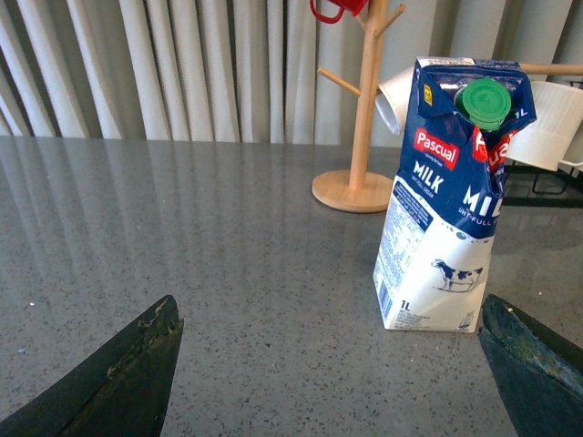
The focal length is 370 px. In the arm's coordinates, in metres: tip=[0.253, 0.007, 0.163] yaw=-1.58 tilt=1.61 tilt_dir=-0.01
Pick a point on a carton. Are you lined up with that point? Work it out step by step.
Carton: at (432, 268)
Where the gripper would land, going straight down: below the picture
Offset right in the picture ≈ 0.091 m
Offset up in the picture ≈ 0.129 m
Picture right, in the arm's axes = (cos(yaw), sin(yaw)) = (cos(-1.58), sin(-1.58)) = (-0.009, -1.000)
Picture up, in the arm's axes = (-sin(yaw), cos(yaw)) = (1.000, -0.009)
Move = offset right * picture right + offset up * picture up = 0.091 * (-0.009, -1.000) + 0.129 * (1.000, -0.009) = (0.128, -0.092) m
Goal = tip + move = (0.253, 0.007) + (0.128, -0.092) = (0.381, -0.085) m
Distance to move = sqrt(0.128^2 + (-0.092)^2) = 0.158 m
Lined up (within 0.02 m)? 0.158 >= 0.02, so no
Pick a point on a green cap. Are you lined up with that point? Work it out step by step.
Green cap: at (485, 100)
Where the gripper would land, going straight down: below the picture
Offset right in the picture ≈ 0.107 m
Offset up in the picture ≈ 0.148 m
Picture right, in the arm's axes = (cos(yaw), sin(yaw)) = (cos(-1.58), sin(-1.58)) = (-0.009, -1.000)
Picture up, in the arm's axes = (-sin(yaw), cos(yaw)) = (1.000, -0.009)
Move = offset right * picture right + offset up * picture up = 0.107 * (-0.009, -1.000) + 0.148 * (1.000, -0.009) = (0.147, -0.108) m
Goal = tip + move = (0.253, 0.007) + (0.147, -0.108) = (0.400, -0.101) m
Distance to move = sqrt(0.147^2 + (-0.108)^2) = 0.182 m
Lined up (within 0.02 m)? 0.182 >= 0.02, so no
